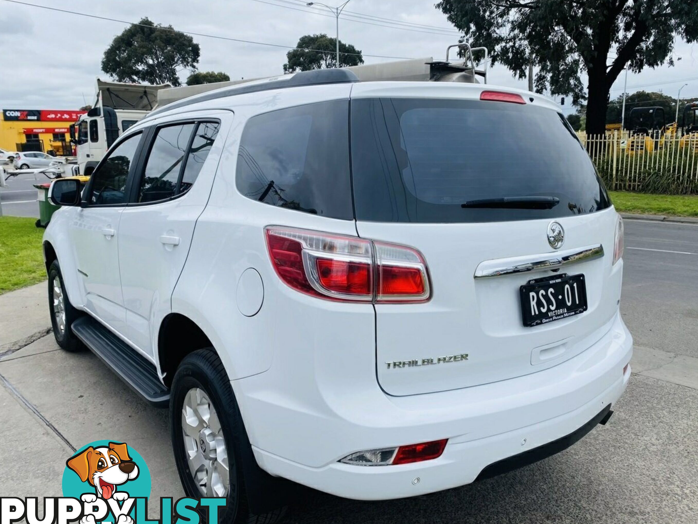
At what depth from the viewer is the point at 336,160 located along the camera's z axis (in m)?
2.12

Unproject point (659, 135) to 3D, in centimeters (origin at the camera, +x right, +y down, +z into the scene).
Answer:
(957, -391, 1837)

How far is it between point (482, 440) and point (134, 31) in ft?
210

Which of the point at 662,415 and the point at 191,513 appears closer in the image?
the point at 191,513

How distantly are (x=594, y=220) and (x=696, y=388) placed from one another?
2.20 meters

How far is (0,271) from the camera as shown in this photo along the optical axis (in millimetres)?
8329

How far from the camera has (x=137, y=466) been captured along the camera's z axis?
312 centimetres

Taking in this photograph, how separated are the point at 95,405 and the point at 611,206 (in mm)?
3376

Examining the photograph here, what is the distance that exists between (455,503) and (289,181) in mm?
1707

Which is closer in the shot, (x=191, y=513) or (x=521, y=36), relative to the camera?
(x=191, y=513)

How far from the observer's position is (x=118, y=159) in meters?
3.91

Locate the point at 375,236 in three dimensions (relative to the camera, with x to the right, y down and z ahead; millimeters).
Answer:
(89, -83, 1985)

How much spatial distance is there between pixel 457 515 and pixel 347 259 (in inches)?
57.7

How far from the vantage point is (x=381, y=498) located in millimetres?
1979

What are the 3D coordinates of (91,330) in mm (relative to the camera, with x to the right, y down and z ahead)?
(-1838, 488, 4280)

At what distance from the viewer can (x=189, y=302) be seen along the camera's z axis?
8.25 feet

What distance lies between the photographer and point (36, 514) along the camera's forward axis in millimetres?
2811

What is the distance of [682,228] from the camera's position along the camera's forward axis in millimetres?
12312

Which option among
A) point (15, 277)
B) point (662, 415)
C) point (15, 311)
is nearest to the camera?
point (662, 415)

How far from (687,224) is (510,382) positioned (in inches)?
504

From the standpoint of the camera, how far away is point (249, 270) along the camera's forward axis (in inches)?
86.0

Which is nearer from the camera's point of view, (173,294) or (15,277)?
(173,294)

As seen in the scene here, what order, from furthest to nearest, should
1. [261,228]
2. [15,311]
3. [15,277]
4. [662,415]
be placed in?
[15,277] → [15,311] → [662,415] → [261,228]
